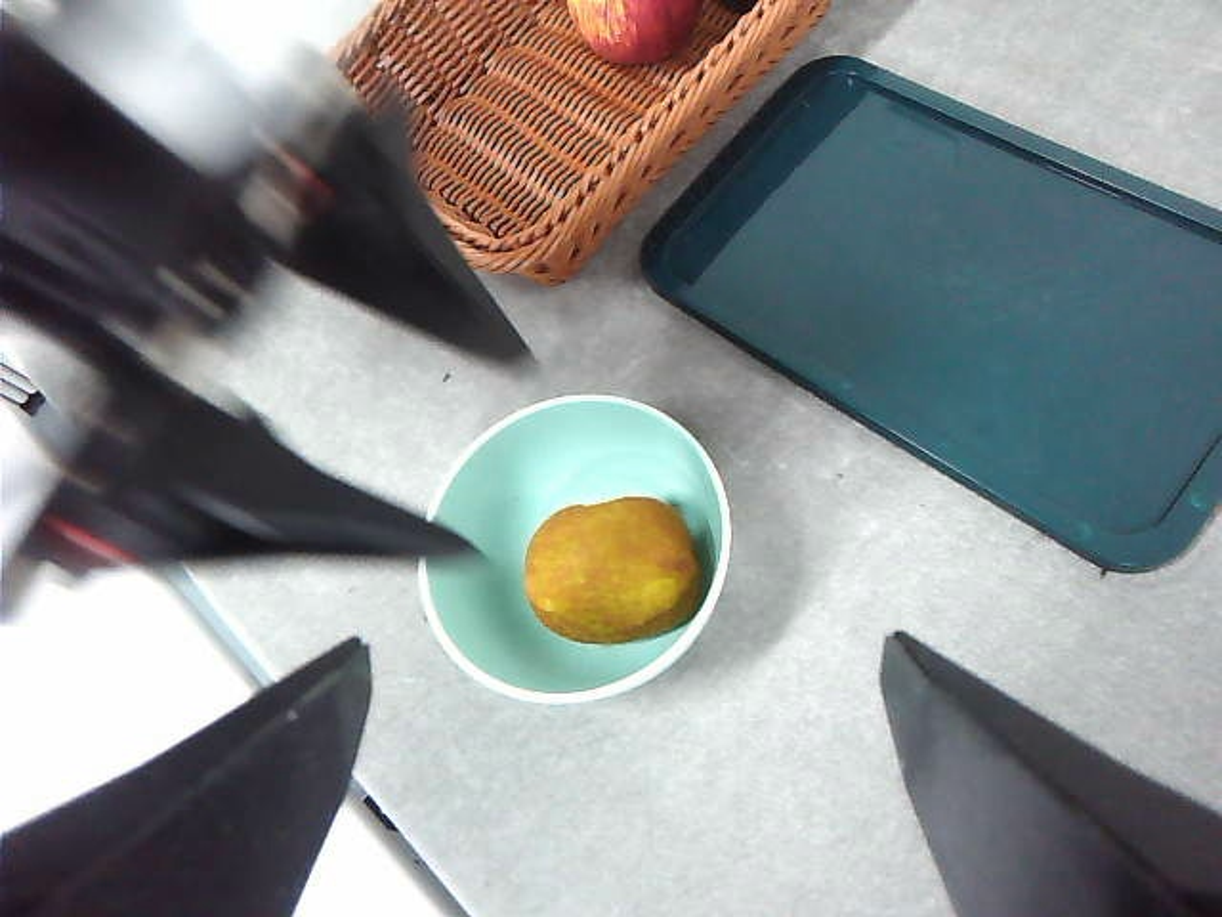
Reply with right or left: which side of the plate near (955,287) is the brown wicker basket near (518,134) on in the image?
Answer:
left
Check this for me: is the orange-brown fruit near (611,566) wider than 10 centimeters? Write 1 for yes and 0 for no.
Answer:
0
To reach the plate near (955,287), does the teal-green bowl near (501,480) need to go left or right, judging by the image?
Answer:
right
